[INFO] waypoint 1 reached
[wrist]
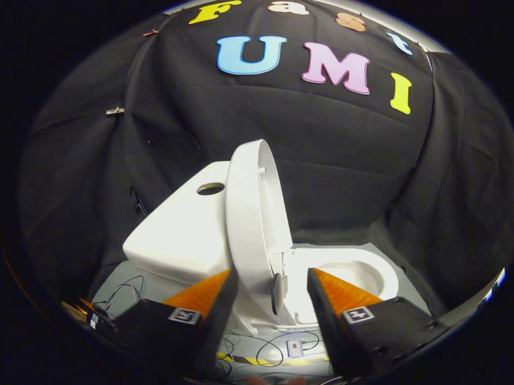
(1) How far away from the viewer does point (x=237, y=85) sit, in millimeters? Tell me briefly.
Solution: Roughly 623 mm from the viewpoint.
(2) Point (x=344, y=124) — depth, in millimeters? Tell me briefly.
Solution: It's roughly 703 mm from the lens.
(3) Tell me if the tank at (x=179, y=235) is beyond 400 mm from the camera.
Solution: No
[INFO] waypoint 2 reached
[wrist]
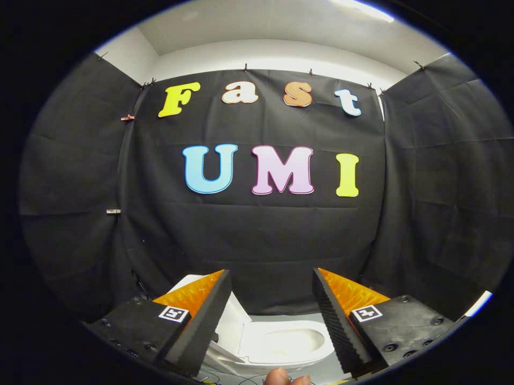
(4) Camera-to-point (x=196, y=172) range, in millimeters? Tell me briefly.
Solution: Approximately 967 mm.
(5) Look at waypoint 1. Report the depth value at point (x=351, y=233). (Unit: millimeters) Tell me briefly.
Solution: Approximately 1102 mm.
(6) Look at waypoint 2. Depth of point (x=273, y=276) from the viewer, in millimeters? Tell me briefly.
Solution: It's about 973 mm away.
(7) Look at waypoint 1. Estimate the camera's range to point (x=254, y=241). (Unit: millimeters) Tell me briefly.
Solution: Point (x=254, y=241) sits about 148 mm away.
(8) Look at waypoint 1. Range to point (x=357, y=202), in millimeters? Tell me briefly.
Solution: Roughly 946 mm.
